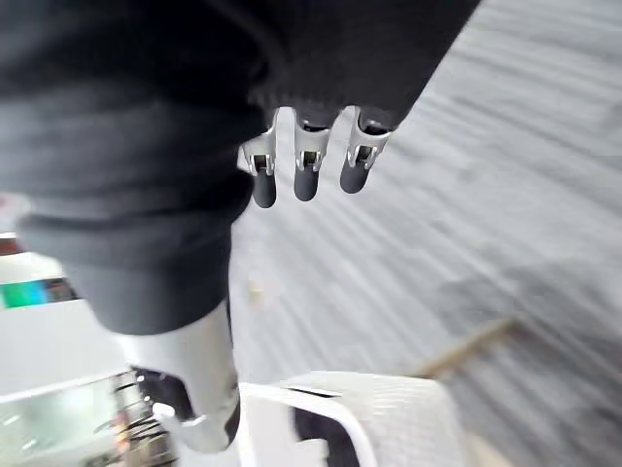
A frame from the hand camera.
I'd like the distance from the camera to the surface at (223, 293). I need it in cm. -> 7.3 cm
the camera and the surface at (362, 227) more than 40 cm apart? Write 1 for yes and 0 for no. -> 1
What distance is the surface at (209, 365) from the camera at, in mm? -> 74 mm
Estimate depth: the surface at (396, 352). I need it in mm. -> 882 mm
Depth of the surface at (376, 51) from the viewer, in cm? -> 6.6 cm
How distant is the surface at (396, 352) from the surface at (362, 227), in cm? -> 39.3 cm
